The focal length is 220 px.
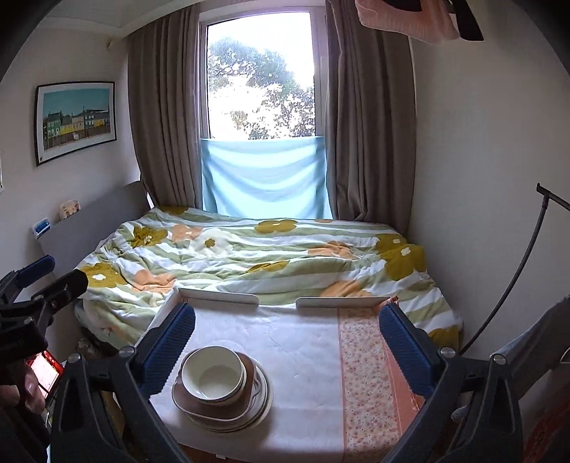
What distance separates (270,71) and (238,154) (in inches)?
30.80

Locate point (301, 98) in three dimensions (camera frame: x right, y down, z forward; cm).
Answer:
(13.0, -116.8, 150.3)

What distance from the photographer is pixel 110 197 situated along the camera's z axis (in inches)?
44.38

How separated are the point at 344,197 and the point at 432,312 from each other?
3.497ft

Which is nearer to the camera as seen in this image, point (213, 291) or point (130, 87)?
point (213, 291)

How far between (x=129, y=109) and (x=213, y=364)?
6.802 ft

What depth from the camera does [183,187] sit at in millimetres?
1613

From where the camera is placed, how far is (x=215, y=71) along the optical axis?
1380 millimetres

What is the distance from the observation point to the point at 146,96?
1.25 metres

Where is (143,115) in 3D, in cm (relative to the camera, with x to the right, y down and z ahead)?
(-119.9, -106.1, 131.3)

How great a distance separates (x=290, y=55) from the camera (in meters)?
1.31

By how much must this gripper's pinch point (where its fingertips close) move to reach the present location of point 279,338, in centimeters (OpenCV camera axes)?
(-1.6, 19.8, 36.1)

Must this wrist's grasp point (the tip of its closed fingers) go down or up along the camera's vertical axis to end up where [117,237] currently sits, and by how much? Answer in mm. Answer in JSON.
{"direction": "up", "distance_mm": 63}

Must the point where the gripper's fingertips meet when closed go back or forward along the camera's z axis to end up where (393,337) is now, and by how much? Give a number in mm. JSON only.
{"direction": "back", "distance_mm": 23}

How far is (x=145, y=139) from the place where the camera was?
1416mm

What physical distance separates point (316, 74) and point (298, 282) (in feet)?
5.15

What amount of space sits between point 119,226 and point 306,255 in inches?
45.96

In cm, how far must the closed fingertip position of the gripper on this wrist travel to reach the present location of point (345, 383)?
37.7

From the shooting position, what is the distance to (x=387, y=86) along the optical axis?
45.14 inches

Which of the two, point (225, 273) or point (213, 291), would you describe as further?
point (225, 273)

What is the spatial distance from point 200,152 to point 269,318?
151.1cm

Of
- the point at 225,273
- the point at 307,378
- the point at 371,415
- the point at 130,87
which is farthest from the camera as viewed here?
the point at 130,87

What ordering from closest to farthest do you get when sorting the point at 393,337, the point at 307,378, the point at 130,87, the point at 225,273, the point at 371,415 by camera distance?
the point at 393,337, the point at 371,415, the point at 307,378, the point at 225,273, the point at 130,87

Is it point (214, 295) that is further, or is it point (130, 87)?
point (130, 87)

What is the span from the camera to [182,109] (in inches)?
52.18

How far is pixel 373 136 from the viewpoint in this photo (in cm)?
130.0

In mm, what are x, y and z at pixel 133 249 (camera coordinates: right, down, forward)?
(-903, 46, 1071)
